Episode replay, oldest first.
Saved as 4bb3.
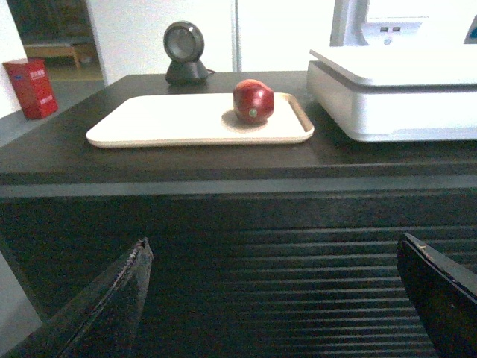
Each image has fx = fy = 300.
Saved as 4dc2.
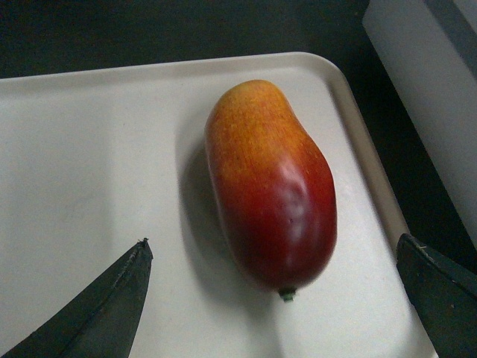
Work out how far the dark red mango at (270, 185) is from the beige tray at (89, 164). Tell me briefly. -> That's roughly 125 millimeters.
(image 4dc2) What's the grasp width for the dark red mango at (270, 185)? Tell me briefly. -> Somewhere near 54 millimeters.
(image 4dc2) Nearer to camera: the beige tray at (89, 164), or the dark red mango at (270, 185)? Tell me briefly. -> The dark red mango sits closer.
